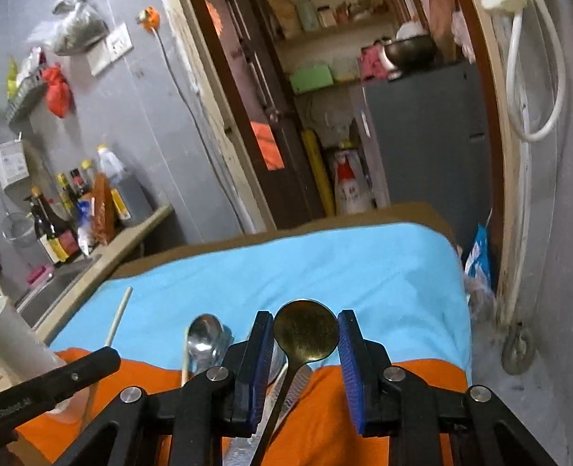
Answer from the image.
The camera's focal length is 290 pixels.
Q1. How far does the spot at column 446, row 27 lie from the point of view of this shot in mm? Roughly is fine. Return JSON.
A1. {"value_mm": 805}

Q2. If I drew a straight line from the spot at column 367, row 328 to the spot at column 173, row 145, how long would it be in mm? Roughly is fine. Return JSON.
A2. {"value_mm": 693}

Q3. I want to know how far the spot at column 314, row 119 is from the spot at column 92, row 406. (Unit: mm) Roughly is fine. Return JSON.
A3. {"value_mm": 1853}

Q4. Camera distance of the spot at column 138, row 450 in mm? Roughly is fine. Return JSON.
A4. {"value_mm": 48}

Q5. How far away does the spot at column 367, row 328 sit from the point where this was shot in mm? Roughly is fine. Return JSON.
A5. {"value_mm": 196}

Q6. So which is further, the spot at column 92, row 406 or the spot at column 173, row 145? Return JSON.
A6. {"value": "spot at column 173, row 145"}

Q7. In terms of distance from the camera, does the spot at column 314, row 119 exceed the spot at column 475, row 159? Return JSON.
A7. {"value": true}

